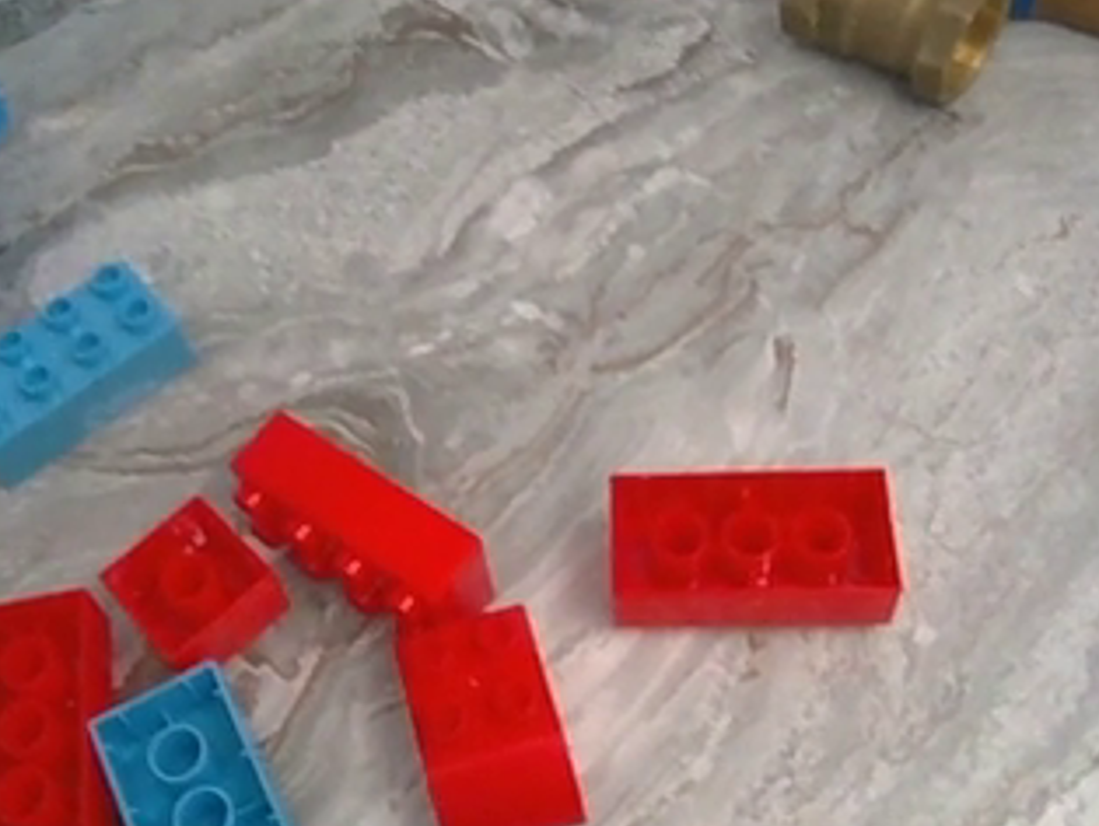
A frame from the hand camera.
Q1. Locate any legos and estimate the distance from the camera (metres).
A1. <757, 544>, 0.315 meters

